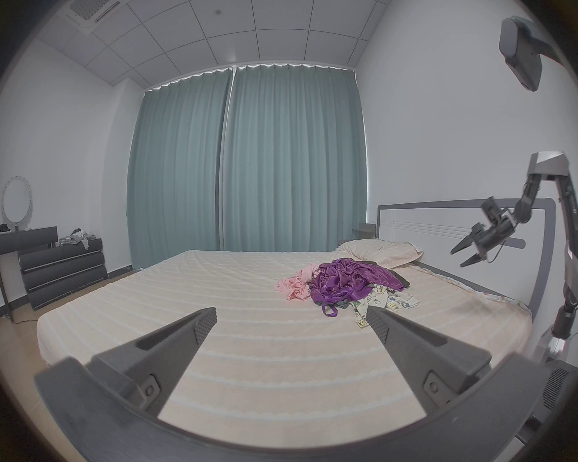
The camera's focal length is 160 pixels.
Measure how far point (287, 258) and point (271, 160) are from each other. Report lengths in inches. I get 44.8 in.
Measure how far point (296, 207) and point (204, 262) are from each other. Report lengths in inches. I get 43.9 in.
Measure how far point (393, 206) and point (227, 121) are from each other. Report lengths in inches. I get 81.1 in.
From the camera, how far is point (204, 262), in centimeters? Its depth is about 112.3 cm.
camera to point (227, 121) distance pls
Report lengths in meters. Around 1.650 m.
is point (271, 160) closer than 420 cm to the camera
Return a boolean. True
